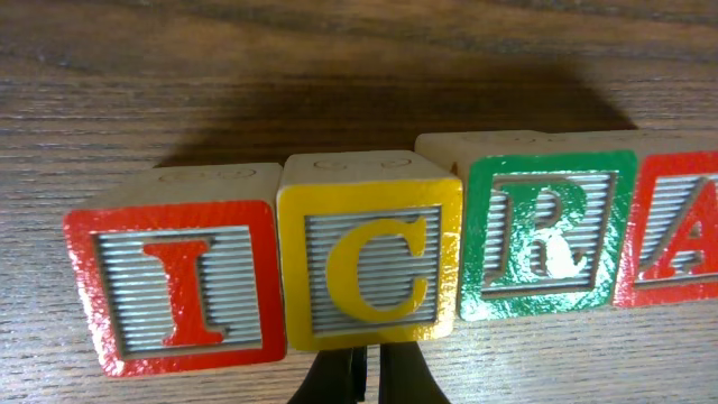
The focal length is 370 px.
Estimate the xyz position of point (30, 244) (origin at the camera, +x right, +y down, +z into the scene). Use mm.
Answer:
(-74, 9, 81)

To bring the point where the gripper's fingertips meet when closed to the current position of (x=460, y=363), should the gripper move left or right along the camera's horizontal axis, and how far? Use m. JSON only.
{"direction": "right", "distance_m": 0.030}

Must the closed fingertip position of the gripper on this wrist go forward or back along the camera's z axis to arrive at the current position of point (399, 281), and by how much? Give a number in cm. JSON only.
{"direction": "back", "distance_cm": 3.4}

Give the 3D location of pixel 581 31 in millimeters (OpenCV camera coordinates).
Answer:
(52, -40, 84)

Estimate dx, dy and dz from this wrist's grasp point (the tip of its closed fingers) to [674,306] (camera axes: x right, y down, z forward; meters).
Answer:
(0.098, -0.002, 0.016)

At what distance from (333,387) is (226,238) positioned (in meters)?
0.03

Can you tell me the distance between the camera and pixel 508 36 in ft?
0.27

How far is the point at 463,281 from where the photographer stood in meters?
0.06

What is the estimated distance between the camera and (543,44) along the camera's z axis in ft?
0.28

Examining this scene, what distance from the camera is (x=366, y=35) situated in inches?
3.08

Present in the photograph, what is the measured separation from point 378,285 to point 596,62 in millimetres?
76

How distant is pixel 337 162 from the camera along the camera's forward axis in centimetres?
7.3

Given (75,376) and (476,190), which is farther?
(75,376)

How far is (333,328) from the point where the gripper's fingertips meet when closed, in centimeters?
3.5

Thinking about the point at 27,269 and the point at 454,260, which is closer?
the point at 454,260

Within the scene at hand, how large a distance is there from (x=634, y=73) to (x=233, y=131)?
97 mm

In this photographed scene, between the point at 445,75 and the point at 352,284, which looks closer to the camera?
the point at 352,284

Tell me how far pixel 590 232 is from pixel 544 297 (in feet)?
0.05

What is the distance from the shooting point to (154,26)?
0.07 meters

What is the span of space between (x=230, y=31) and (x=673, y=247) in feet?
0.31

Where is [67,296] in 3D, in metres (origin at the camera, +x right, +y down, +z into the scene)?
(-0.069, 0.022, 0.085)

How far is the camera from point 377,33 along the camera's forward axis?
3.09 inches

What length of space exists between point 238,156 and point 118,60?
3.0 centimetres

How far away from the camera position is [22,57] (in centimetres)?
7.1

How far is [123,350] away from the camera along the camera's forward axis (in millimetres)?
60
